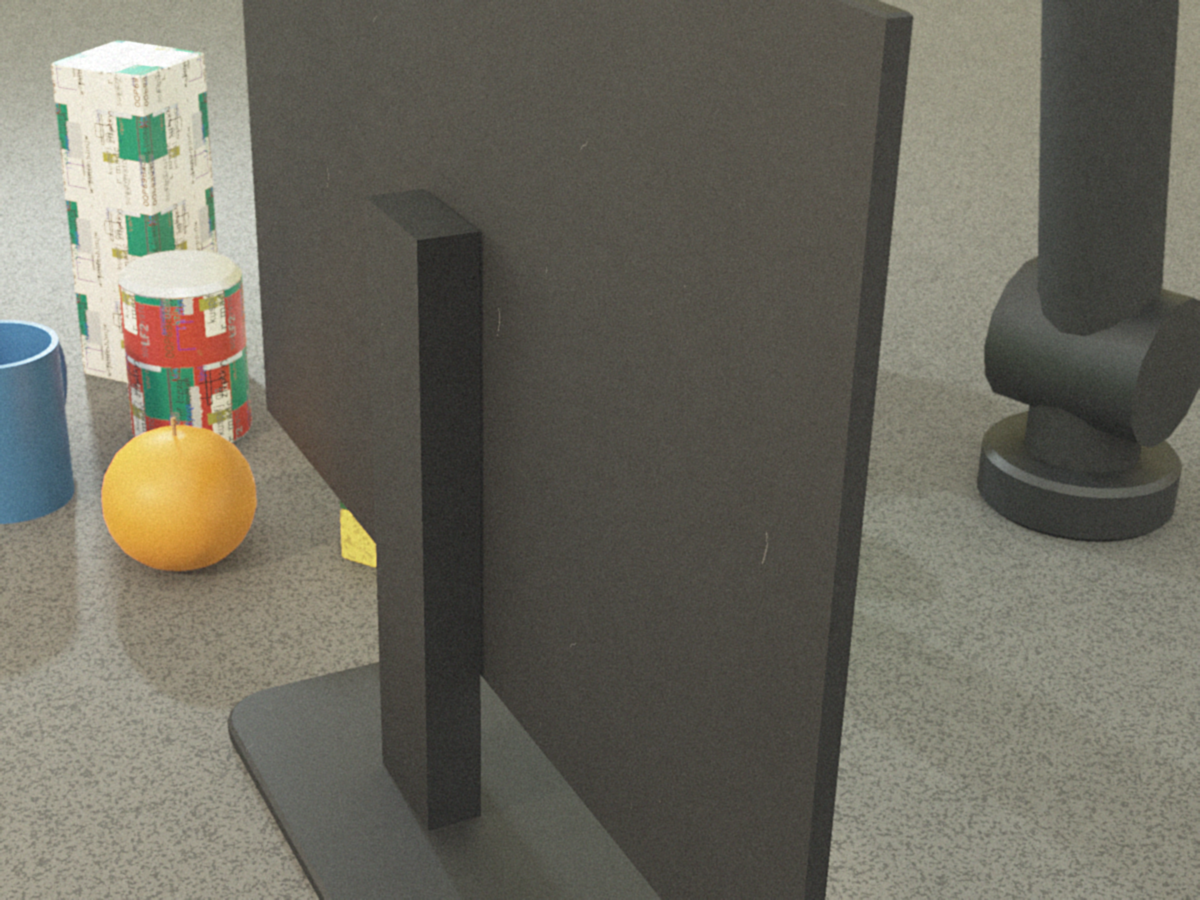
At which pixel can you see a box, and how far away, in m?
(130, 175), 1.167 m

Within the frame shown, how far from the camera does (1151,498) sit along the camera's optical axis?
106.5 centimetres

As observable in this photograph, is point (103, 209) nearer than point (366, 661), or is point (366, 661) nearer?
point (366, 661)

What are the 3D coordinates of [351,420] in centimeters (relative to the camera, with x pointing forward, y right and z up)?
(88.2, -11.8, 1.4)

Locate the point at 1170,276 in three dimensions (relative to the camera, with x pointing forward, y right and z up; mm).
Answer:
(1473, 454, 138)

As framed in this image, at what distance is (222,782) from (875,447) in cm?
50.6

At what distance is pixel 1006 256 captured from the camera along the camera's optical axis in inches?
59.27

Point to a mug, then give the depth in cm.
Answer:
[33,423], 104.3 cm

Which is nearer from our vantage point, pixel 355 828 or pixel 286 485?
pixel 355 828

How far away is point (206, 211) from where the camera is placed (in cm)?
122.8

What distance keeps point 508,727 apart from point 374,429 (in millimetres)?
182

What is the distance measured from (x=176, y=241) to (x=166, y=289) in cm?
11.7

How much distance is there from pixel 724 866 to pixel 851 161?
252 mm

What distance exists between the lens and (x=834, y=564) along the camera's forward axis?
0.510 m

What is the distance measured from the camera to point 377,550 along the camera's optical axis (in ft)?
2.604

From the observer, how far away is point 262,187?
3.103ft

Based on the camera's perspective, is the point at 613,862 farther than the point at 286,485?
No

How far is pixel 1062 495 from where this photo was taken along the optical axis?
106.0 cm

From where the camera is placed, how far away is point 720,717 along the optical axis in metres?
0.590
